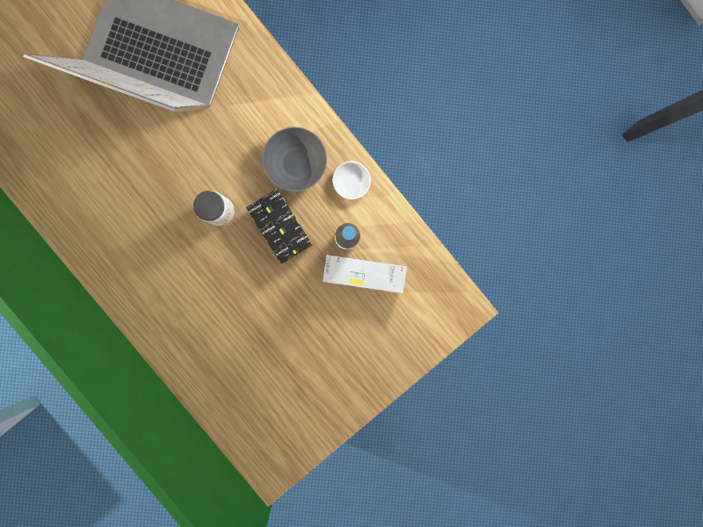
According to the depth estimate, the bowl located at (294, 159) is 4 feet from the camera.
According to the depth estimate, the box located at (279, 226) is 4 feet from the camera.
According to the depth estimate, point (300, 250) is 4 feet from the camera.
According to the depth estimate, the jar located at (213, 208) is 4 feet from the camera.
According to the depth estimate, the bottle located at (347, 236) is 3 feet from the camera.
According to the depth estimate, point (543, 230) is 7 feet from the camera.
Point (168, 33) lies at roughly 4 feet from the camera.
